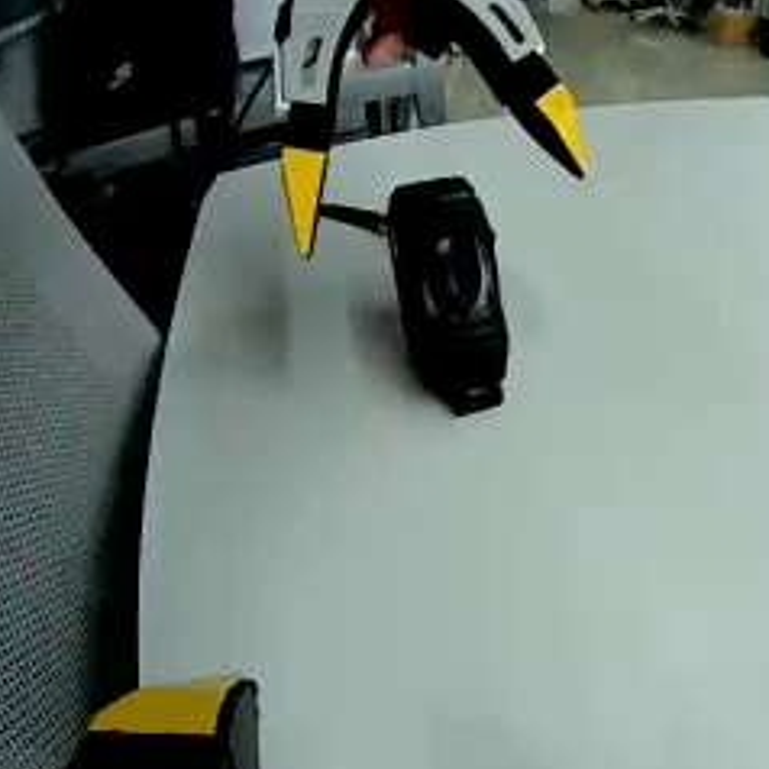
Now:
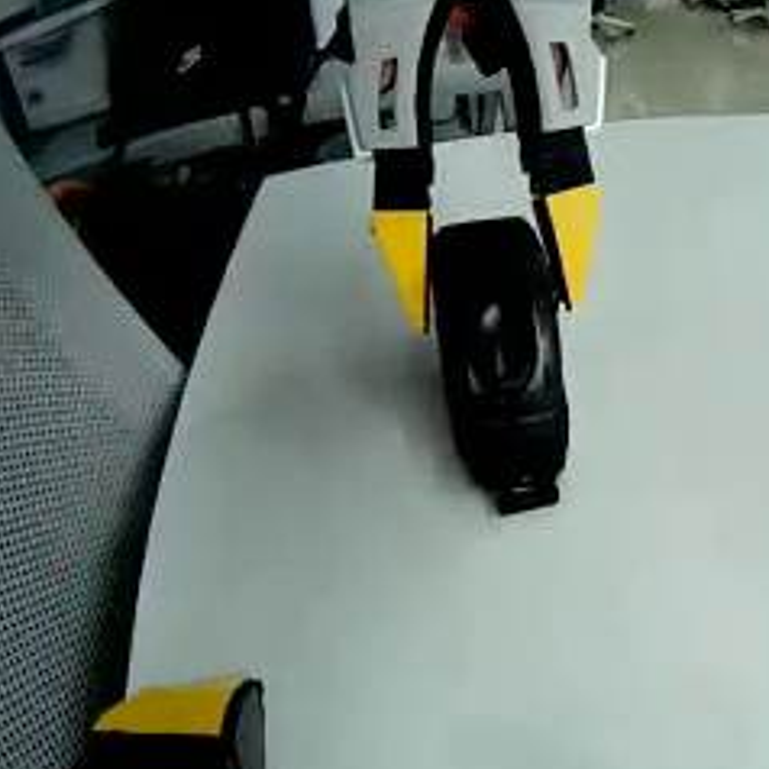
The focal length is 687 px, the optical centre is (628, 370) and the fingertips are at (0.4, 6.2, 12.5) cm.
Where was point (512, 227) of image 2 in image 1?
[454, 183]
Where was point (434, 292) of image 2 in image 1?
[396, 242]
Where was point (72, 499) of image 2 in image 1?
[63, 477]
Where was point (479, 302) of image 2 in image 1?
[434, 235]
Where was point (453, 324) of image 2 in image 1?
[412, 254]
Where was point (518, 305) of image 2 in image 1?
[464, 238]
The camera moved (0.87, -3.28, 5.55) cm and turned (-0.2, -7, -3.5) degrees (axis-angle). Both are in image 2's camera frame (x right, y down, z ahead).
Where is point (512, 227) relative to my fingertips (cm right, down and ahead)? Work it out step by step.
Match in image 1: (454, 183)
Lens distortion: too large to triangulate
Depth by eye ≈ 25.5 cm
Right of the camera = (x - centre x) · depth / focal length = (512 - 628) · 25.5 / 687 = -4.3 cm
Down from the camera = (y - centre y) · depth / focal length = (227 - 370) · 25.5 / 687 = -5.3 cm
Offset = (right, down, depth) - fingertips = (-4.3, -5.3, 25.5) - (0.4, 6.2, 12.5) = (-4.7, -11.5, 13.0) cm
Is that point where the fingertips would close? no
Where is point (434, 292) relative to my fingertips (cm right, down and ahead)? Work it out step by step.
Match in image 1: (396, 242)
Lens distortion: too large to triangulate
Depth by eye ≈ 24.6 cm
Right of the camera ≈ -7.2 cm
Down from the camera ≈ -2.9 cm
Offset = (right, down, depth) - fingertips = (-7.2, -2.9, 24.6) - (0.4, 6.2, 12.5) = (-7.6, -9.1, 12.1) cm
Is that point where the fingertips would close? no
